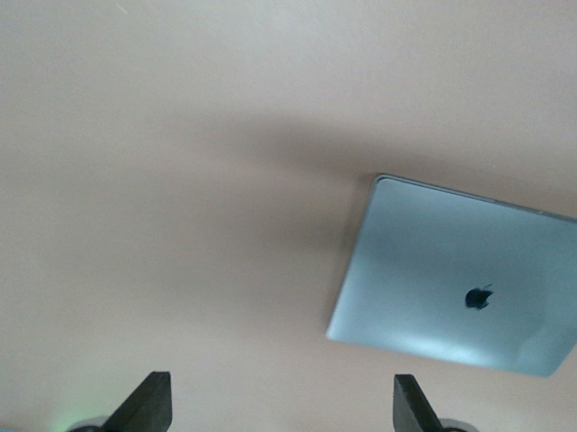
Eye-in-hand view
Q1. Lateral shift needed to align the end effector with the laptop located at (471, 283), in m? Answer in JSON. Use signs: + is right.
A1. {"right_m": 0.195}

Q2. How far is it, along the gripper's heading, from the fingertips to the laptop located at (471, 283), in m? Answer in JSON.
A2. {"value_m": 0.262}

